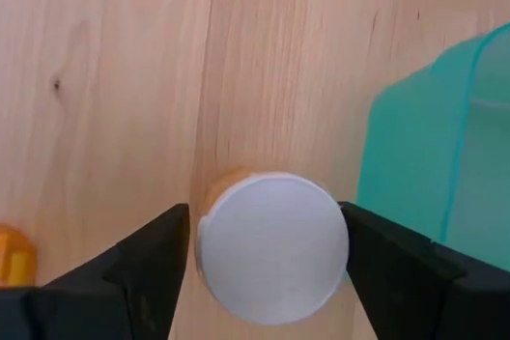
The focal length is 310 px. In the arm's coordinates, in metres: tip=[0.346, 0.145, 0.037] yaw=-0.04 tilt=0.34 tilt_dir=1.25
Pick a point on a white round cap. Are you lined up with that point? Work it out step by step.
White round cap: at (273, 245)
Going straight down, the gripper lands at: (265, 219)
Offset right in the picture ≈ -0.002 m
Offset up in the picture ≈ -0.003 m
Picture right, in the arm's axes = (cos(yaw), sin(yaw)) = (cos(-0.04), sin(-0.04)) = (0.999, -0.040)
Picture up, in the arm's axes = (-sin(yaw), cos(yaw)) = (0.040, 0.999)
Move = offset right × picture right + offset up × picture up = -0.002 × (0.999, -0.040) + (-0.003) × (0.040, 0.999) = (-0.002, -0.003) m
Target = tip + move = (0.346, 0.145) + (-0.002, -0.003) = (0.344, 0.142) m
Length of the move = √((-0.002)² + (-0.003)²) = 0.004 m
Lined up (within 0.02 m)? 0.004 < 0.02, so yes
